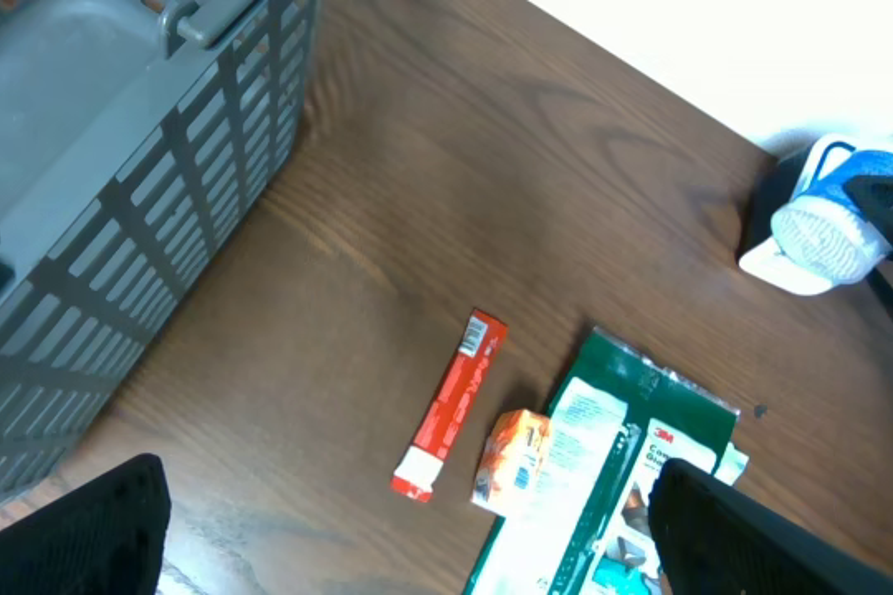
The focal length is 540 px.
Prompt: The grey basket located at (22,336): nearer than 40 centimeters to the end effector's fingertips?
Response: yep

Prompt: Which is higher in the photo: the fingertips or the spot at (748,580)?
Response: the fingertips

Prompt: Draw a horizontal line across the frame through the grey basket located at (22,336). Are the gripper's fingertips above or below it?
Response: below

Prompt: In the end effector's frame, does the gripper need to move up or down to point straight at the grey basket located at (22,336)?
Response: down

